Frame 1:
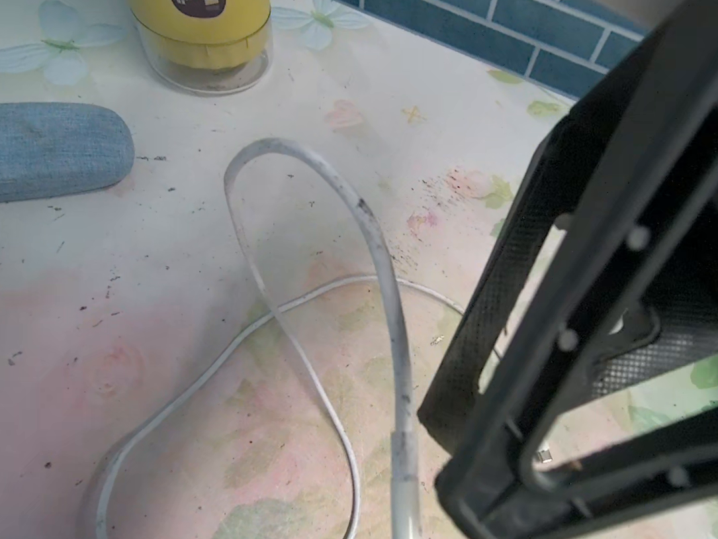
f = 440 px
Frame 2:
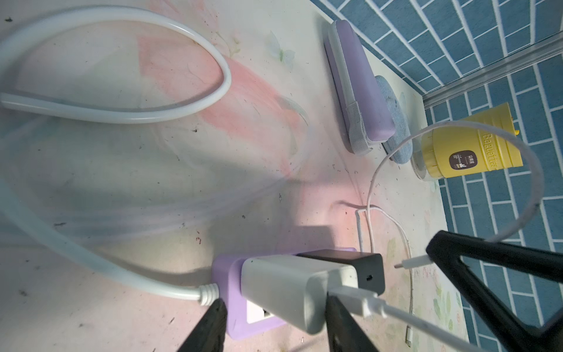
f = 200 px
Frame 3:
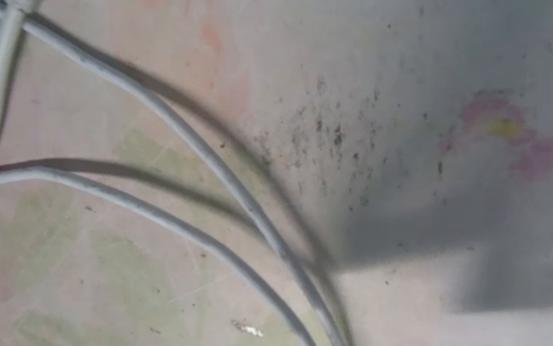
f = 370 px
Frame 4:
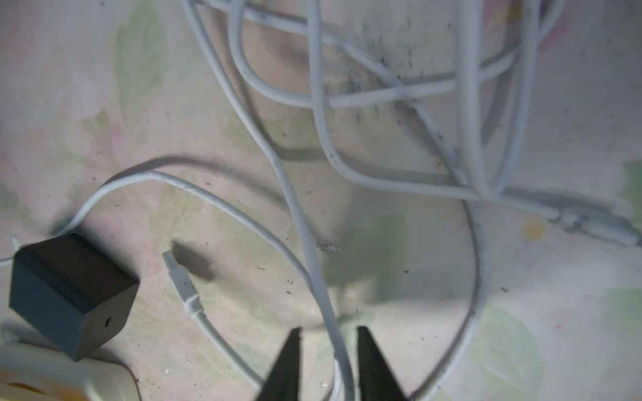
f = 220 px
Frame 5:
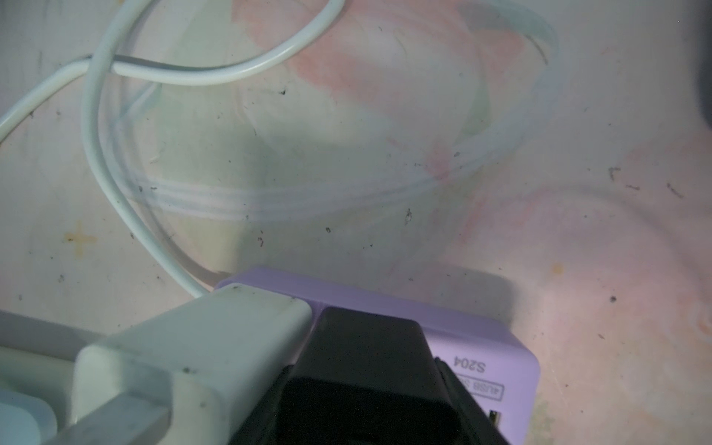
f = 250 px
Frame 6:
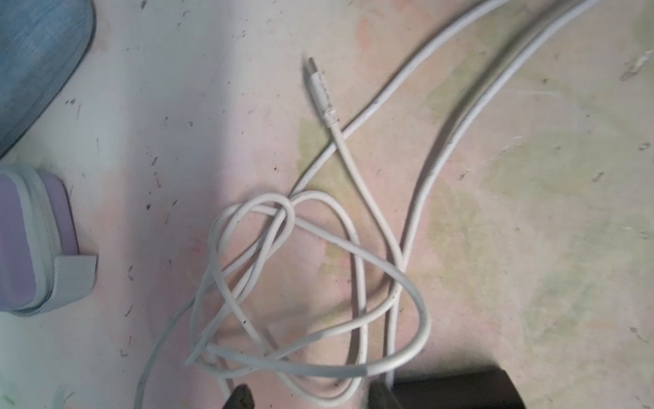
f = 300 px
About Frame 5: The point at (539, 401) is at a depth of 14.1 centimeters.
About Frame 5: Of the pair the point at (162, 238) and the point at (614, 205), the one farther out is the point at (162, 238).
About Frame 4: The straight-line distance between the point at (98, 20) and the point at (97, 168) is 7.0 centimeters.
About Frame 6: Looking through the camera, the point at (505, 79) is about 12.4 centimeters away.
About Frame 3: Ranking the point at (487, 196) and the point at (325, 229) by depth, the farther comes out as the point at (325, 229).
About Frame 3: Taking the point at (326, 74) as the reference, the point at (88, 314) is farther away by 6.4 centimeters.
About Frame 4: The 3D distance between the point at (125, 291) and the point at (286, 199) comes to 11.6 centimeters.
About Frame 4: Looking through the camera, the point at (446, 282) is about 9.9 centimeters away.
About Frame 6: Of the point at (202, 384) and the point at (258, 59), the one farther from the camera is the point at (202, 384).
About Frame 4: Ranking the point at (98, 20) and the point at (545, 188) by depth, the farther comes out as the point at (98, 20).
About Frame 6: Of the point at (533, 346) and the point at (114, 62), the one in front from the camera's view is the point at (533, 346).
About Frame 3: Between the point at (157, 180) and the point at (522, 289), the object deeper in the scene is the point at (157, 180).
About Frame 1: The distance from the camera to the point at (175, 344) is 29.4 centimeters.
